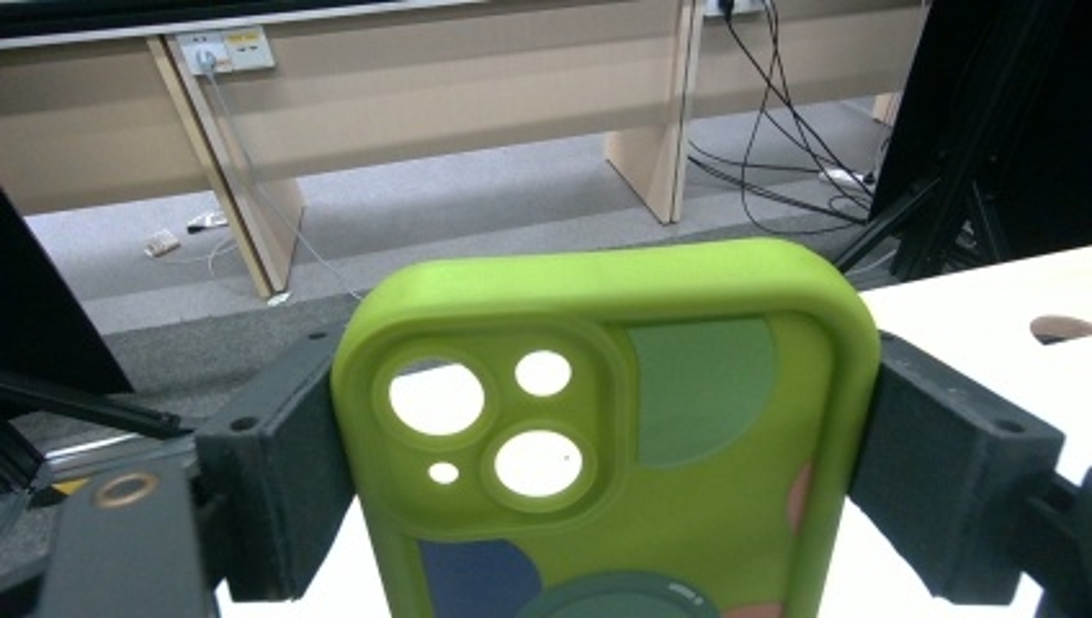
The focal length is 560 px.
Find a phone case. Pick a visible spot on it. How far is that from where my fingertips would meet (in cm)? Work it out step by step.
Where the fingertips would meet: at (591, 346), depth: about 11.4 cm
Phone case: at (601, 405), depth: about 7.5 cm
Forward = object depth - fingertip depth = 7.5 - 11.4 = -3.9 cm
Right of the fingertips: about -0.2 cm
Down from the fingertips: about 0.5 cm
Straight-line distance = sqrt(forward^2 + right^2 + down^2) = sqrt((-3.9)^2 + (-0.2)^2 + 0.5^2) = 3.9 cm
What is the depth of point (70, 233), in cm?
190.1
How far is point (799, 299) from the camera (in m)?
0.071
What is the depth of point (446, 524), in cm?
8.2
